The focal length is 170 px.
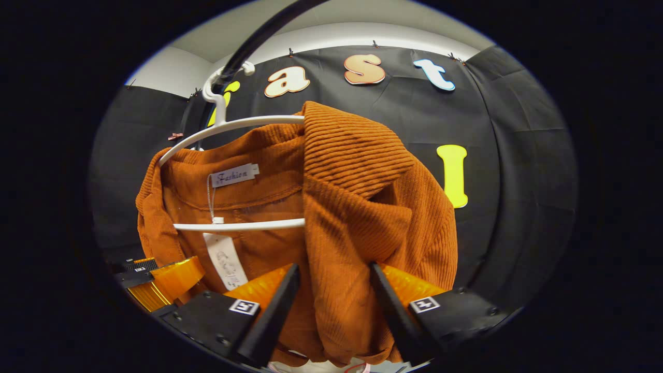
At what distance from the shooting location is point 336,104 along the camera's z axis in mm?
606

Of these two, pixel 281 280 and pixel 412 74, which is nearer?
pixel 281 280

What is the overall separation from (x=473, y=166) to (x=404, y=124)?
0.384 metres

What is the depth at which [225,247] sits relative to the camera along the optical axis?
12.7 centimetres

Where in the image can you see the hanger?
(227,127)

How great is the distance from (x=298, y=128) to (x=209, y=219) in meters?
0.130

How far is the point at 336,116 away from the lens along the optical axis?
0.107m

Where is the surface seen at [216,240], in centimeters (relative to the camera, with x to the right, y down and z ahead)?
(-11.3, 5.5, 12.7)

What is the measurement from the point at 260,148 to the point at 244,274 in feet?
0.457

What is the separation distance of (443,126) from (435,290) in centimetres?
73.4

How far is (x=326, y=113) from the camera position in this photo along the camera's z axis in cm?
10.7

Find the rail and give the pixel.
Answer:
(254, 36)

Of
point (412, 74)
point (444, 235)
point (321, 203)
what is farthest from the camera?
point (412, 74)

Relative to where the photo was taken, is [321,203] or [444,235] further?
[444,235]

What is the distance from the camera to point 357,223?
4.05 inches

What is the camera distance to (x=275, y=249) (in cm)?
13.1

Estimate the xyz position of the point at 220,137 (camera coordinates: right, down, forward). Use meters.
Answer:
(-0.562, -0.304, 0.656)

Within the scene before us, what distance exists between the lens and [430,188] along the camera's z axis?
0.426 ft

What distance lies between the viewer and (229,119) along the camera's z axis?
65.0 cm
